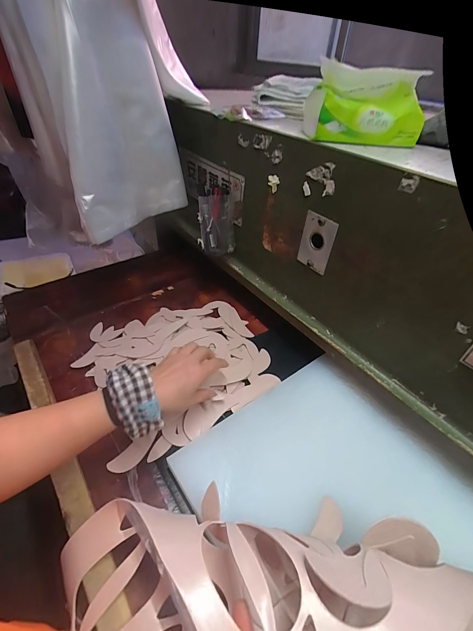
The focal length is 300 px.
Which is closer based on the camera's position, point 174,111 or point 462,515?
point 462,515

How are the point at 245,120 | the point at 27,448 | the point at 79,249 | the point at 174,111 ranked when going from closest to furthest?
the point at 27,448 < the point at 245,120 < the point at 174,111 < the point at 79,249

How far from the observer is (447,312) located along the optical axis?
0.367m

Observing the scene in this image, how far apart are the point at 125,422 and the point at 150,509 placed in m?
0.099

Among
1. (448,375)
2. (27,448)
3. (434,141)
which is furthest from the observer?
(434,141)

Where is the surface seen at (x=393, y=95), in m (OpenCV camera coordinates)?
(0.206, -0.289, 0.400)

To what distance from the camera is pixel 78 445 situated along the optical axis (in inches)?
14.14

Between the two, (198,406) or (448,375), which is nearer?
(448,375)

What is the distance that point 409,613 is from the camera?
0.790 ft

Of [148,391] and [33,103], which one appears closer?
[148,391]

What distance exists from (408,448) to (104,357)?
0.540 meters

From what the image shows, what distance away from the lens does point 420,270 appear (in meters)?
0.373

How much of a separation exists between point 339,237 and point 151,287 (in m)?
0.490

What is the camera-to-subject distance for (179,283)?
0.791m

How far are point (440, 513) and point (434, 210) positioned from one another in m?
0.393

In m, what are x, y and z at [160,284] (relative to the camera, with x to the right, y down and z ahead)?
(-0.196, -0.081, 0.784)

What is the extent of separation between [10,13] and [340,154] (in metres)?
0.543

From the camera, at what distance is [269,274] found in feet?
2.023

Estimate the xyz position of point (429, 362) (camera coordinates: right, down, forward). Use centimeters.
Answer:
(26.0, 6.3, 41.0)

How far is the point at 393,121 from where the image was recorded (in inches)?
15.99

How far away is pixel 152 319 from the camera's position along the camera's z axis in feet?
2.183

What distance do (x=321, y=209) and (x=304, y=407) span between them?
0.313 metres

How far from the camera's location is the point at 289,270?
0.571m
